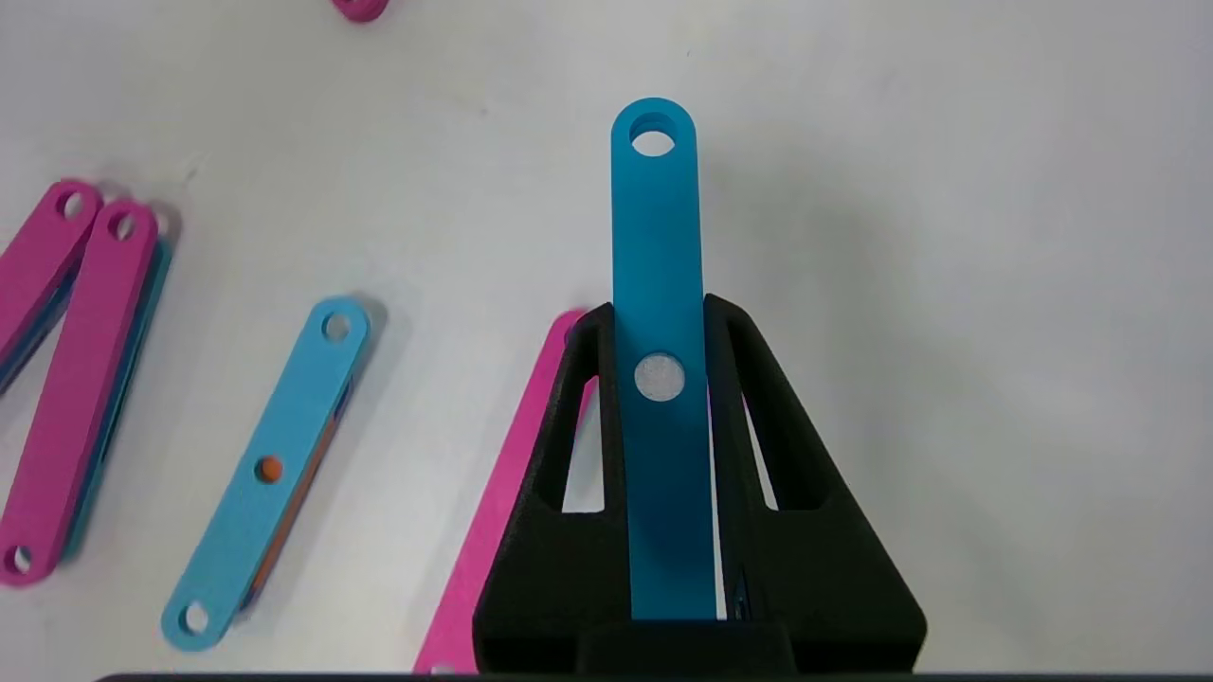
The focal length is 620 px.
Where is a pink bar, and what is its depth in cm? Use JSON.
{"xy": [52, 467], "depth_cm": 19.6}
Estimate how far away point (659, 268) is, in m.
0.130
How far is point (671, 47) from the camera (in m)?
0.215
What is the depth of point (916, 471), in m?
0.197
